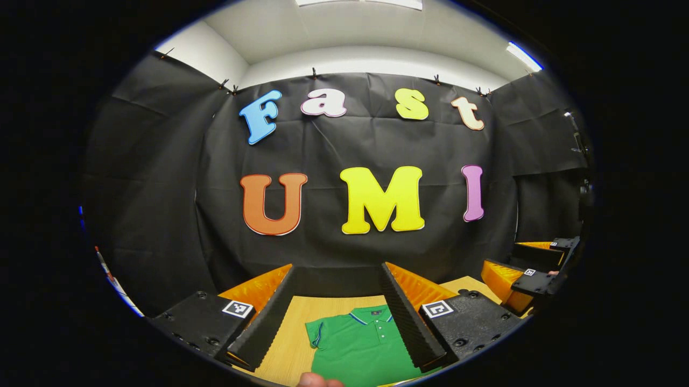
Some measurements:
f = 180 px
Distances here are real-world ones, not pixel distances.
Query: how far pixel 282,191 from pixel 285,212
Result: 0.09 m
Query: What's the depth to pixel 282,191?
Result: 0.57 m
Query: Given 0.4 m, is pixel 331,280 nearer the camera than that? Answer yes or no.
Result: No
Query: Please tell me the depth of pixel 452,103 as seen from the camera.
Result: 0.56 m
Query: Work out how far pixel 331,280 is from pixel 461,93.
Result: 1.12 m
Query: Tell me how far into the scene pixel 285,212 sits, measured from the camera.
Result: 0.56 m
